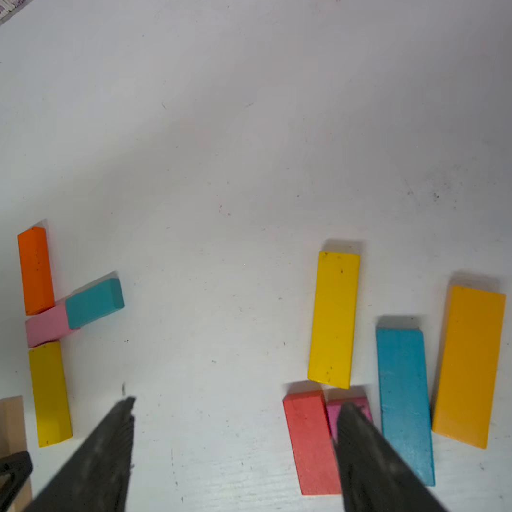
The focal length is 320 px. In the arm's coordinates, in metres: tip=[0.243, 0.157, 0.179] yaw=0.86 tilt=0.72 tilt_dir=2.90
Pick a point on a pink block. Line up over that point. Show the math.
Pink block: pixel (48, 325)
Spot straight below the gripper: (311, 345)
Offset right in the picture ≈ -0.264 m
Offset up in the picture ≈ 0.003 m
Picture right, in the arm's axes = (cos(yaw), sin(yaw)) = (cos(0.86), sin(0.86)) = (0.652, 0.758)
Picture up, in the arm's axes = (-sin(yaw), cos(yaw)) = (-0.758, 0.652)
Move = offset right · picture right + offset up · picture up = -0.264 · (0.652, 0.758) + 0.003 · (-0.758, 0.652) = (-0.174, -0.198) m
Goal = tip + move = (0.243, 0.157) + (-0.174, -0.198) = (0.069, -0.041) m
Length of the move = √((-0.174)² + (-0.198)²) = 0.264 m
Lined up before the move (within 0.02 m)? 0.264 ≥ 0.02, so no
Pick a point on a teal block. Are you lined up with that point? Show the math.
Teal block: pixel (93, 303)
Spot straight below the gripper: (311, 345)
Offset right in the picture ≈ -0.207 m
Offset up in the picture ≈ 0.025 m
Picture right, in the arm's axes = (cos(yaw), sin(yaw)) = (cos(0.86), sin(0.86)) = (0.652, 0.758)
Picture up, in the arm's axes = (-sin(yaw), cos(yaw)) = (-0.758, 0.652)
Move = offset right · picture right + offset up · picture up = -0.207 · (0.652, 0.758) + 0.025 · (-0.758, 0.652) = (-0.154, -0.141) m
Goal = tip + move = (0.243, 0.157) + (-0.154, -0.141) = (0.089, 0.016) m
Length of the move = √((-0.154)² + (-0.141)²) = 0.209 m
Lined up (within 0.02 m)? 0.209 ≥ 0.02, so no
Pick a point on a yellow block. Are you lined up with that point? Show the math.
Yellow block: pixel (477, 307)
Spot straight below the gripper: (311, 345)
Offset right in the picture ≈ 0.108 m
Offset up in the picture ≈ 0.028 m
Picture right, in the arm's axes = (cos(yaw), sin(yaw)) = (cos(0.86), sin(0.86)) = (0.652, 0.758)
Picture up, in the arm's axes = (-sin(yaw), cos(yaw)) = (-0.758, 0.652)
Move = offset right · picture right + offset up · picture up = 0.108 · (0.652, 0.758) + 0.028 · (-0.758, 0.652) = (0.049, 0.100) m
Goal = tip + move = (0.243, 0.157) + (0.049, 0.100) = (0.292, 0.257) m
Length of the move = √(0.049² + 0.100²) = 0.111 m
Lined up (within 0.02 m)? 0.111 ≥ 0.02, so no
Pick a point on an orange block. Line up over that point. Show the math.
Orange block: pixel (32, 239)
Spot straight below the gripper: (311, 345)
Offset right in the picture ≈ -0.300 m
Offset up in the picture ≈ 0.088 m
Picture right, in the arm's axes = (cos(yaw), sin(yaw)) = (cos(0.86), sin(0.86)) = (0.652, 0.758)
Picture up, in the arm's axes = (-sin(yaw), cos(yaw)) = (-0.758, 0.652)
Move = offset right · picture right + offset up · picture up = -0.300 · (0.652, 0.758) + 0.088 · (-0.758, 0.652) = (-0.262, -0.170) m
Goal = tip + move = (0.243, 0.157) + (-0.262, -0.170) = (-0.019, -0.013) m
Length of the move = √((-0.262)² + (-0.170)²) = 0.312 m
Lined up before the move (within 0.02 m)? 0.312 ≥ 0.02, so no
